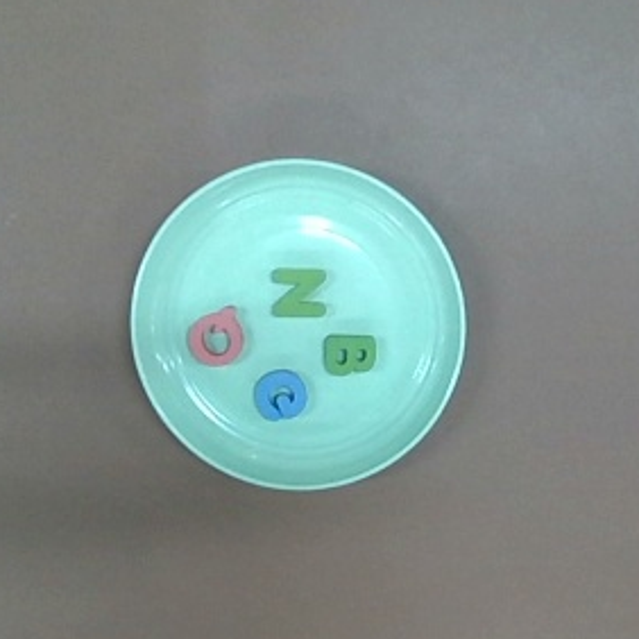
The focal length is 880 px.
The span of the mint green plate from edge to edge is 0.197 meters.
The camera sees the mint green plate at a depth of 0.542 meters.
